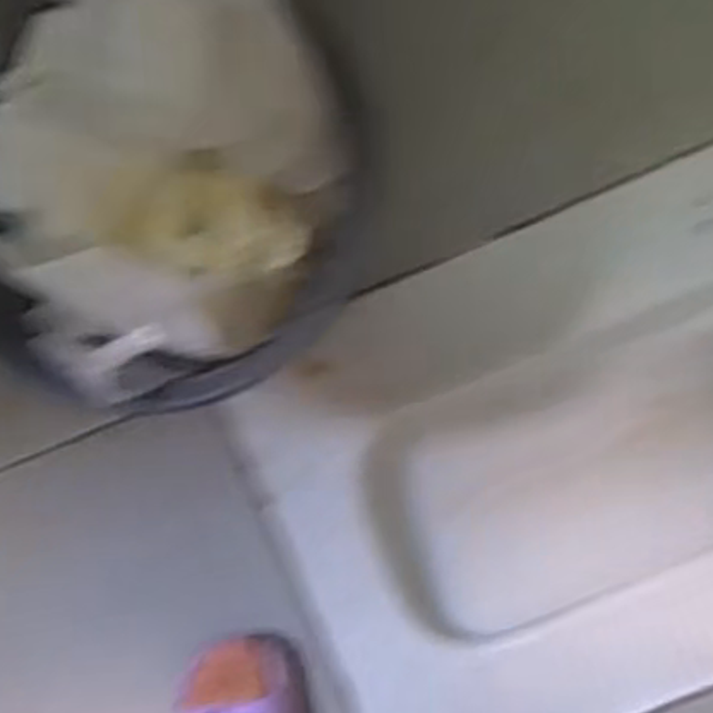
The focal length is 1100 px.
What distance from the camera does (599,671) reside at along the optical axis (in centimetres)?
95.7

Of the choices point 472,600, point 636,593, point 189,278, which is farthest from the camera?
point 472,600

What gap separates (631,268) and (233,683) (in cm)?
50.5

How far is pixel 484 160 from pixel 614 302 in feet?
0.63

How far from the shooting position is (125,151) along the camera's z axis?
2.198 feet

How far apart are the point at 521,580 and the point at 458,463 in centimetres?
14.2

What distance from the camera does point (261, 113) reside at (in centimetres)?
66.6

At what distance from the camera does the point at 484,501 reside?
1050mm

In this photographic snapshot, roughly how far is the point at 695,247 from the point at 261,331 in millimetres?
474

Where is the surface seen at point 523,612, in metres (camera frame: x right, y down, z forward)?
(0.167, 0.256, 1.069)

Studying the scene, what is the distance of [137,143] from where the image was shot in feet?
2.19

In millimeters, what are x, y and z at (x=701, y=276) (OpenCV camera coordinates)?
(314, -73, 978)

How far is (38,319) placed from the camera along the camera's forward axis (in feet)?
2.37

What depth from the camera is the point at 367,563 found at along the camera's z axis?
982mm

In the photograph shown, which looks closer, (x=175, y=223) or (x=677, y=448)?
(x=175, y=223)

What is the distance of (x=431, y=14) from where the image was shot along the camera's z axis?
1017mm

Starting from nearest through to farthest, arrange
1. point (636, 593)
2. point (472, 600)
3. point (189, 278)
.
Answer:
point (189, 278)
point (636, 593)
point (472, 600)

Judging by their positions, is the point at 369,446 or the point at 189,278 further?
the point at 369,446

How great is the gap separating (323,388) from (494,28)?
373 mm

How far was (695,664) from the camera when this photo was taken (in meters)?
0.94

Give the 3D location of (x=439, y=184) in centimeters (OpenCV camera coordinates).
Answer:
(8.2, -16.5, 106.9)

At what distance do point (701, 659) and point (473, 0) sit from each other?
63.0 centimetres

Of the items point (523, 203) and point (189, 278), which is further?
point (523, 203)
